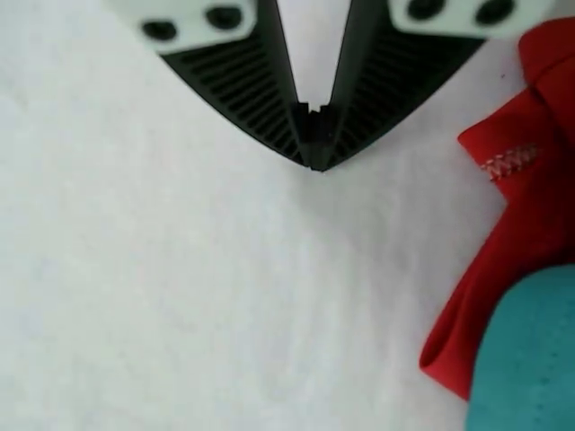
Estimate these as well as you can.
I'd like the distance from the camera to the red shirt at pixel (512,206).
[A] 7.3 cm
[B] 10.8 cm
B
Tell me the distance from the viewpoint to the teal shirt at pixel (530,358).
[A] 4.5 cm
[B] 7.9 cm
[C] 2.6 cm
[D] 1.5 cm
B
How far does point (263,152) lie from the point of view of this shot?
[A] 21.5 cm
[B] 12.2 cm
B
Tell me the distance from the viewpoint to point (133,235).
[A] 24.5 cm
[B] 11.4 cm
B
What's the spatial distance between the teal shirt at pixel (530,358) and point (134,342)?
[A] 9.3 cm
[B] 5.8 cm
A
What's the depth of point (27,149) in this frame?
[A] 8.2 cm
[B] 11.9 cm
B
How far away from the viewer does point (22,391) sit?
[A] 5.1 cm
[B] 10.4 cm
B
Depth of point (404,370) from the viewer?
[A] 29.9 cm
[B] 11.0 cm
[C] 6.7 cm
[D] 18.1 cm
B
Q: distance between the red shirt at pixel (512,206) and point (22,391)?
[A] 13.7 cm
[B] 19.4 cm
A
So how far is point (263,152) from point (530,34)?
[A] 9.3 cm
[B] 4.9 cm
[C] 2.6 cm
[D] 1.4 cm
A
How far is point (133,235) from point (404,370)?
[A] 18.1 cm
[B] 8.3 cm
B
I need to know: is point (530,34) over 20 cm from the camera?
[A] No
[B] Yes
A
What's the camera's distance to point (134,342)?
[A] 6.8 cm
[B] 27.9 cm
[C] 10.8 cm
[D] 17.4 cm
C
